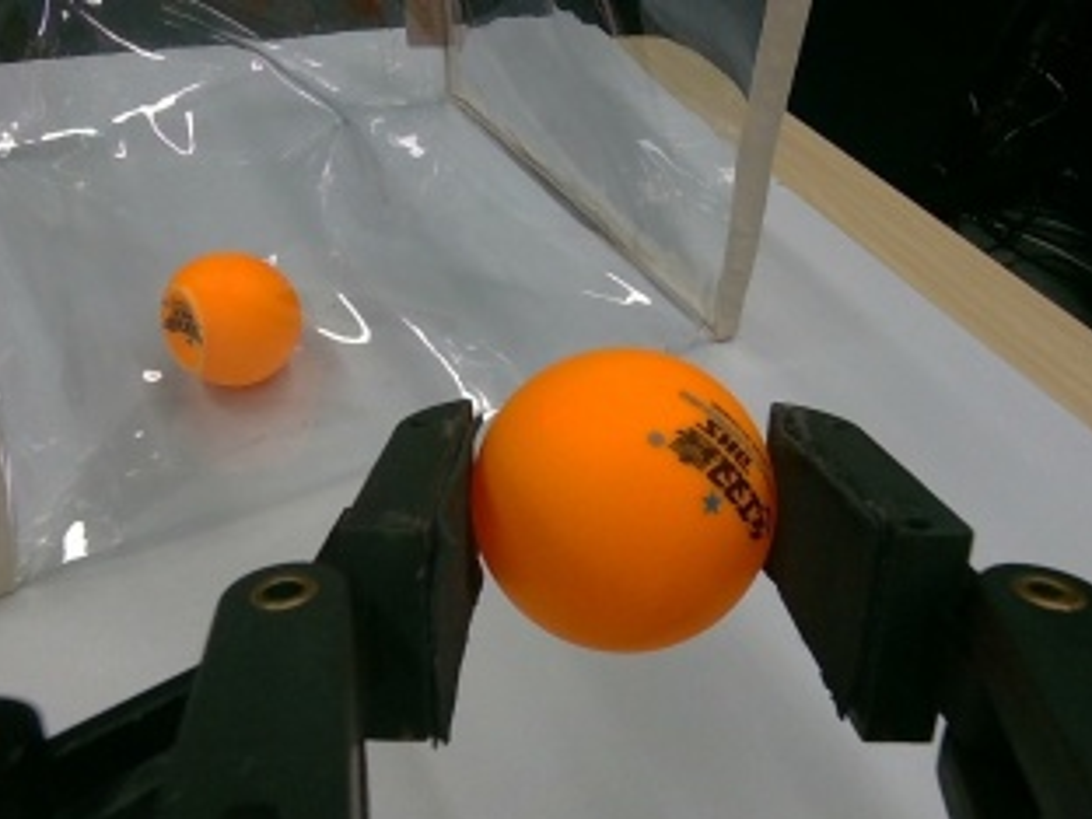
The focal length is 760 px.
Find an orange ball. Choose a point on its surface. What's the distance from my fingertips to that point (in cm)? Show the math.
Where the fingertips would meet: pixel (618, 477), depth ≈ 11.2 cm
Orange ball: pixel (229, 309), depth ≈ 21.7 cm
Ahead = object depth − fingertip depth = 21.7 − 11.2 = 10.5 cm
Right of the fingertips ≈ -10.3 cm
Down from the fingertips ≈ -4.0 cm
Distance = √(ahead² + right² + down²) = √(10.5² + (-10.3)² + (-4.0)²) = 15.2 cm
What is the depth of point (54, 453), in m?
0.21
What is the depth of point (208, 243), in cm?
28.2
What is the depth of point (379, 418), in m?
0.24
